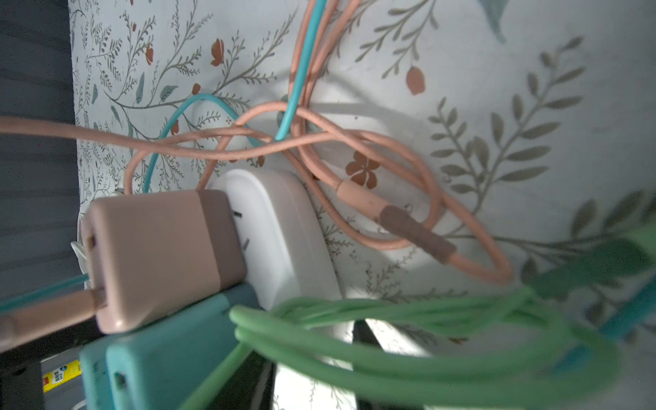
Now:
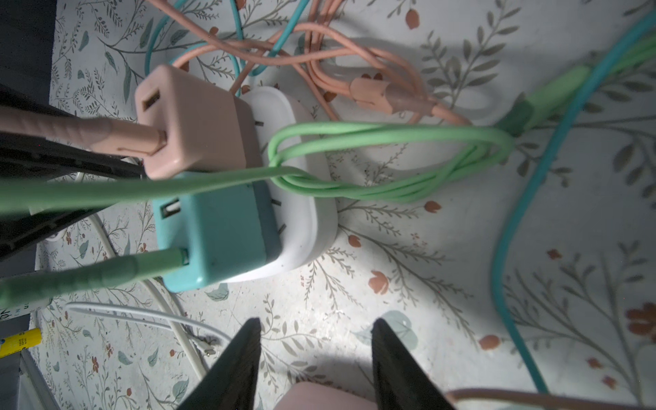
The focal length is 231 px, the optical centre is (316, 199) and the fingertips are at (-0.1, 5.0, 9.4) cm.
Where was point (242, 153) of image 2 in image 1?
[214, 266]
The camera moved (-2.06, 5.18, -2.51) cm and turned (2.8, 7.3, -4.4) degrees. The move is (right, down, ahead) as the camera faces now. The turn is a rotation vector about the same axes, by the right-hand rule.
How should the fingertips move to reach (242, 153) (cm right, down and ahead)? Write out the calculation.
Match in image 1: (214, 266)
Lens distortion: small
With the camera's turn undone = (214, 266) rotated by (-2.8, -7.3, 4.4) degrees = (169, 274)
Shift in y = 274 - 153 = 121 px
Pixels from centre = 274 - 199 = 75 px
Depth = (focal length * move down - pixels from centre * move ahead) / shift = (231 * 5.18 - 75 * (-2.51)) / 121 = (1196.58 - (-188.25)) / 121 = 1384.83 / 121 = 11.4 cm
Right of the camera ≈ -3.7 cm
Down from the camera ≈ -2.1 cm
From the fingertips = (right, down, depth) - fingertips = (-3.7, -2.1, 11.4) - (-0.1, 5.0, 9.4) = (-3.6, -7.1, 2.0) cm
Is that point where the fingertips would close? no
